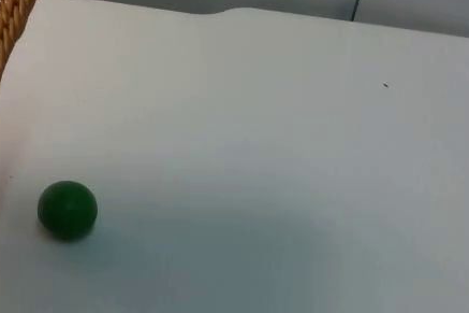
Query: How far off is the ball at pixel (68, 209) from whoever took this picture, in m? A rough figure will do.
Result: 0.48
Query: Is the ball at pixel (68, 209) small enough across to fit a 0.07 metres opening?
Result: Yes
